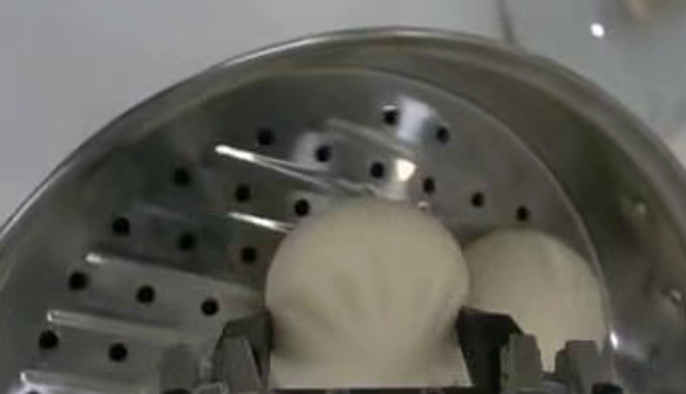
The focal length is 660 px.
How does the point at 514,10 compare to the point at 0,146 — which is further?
the point at 514,10

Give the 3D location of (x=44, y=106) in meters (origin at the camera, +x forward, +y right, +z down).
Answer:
(0.362, -0.167, -0.051)

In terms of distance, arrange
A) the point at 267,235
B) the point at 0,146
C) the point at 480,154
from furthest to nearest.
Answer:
1. the point at 0,146
2. the point at 480,154
3. the point at 267,235

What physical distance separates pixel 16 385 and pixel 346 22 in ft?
0.924

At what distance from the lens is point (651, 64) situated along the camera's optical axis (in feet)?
1.616

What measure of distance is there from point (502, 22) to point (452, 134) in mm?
208

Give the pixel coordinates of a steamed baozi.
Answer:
[360,277]

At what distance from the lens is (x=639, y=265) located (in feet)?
0.935

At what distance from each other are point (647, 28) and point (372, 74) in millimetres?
324

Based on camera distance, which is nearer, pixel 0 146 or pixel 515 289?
pixel 515 289

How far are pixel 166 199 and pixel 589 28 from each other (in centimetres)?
35.9

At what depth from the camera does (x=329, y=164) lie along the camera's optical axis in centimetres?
26.5

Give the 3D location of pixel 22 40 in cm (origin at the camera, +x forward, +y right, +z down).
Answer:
(35.6, -17.6, -8.6)

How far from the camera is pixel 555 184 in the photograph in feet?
0.967

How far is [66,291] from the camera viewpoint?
234 mm

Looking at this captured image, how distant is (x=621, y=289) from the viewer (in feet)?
0.979

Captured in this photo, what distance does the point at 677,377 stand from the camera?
0.278 m

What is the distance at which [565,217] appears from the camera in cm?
29.9
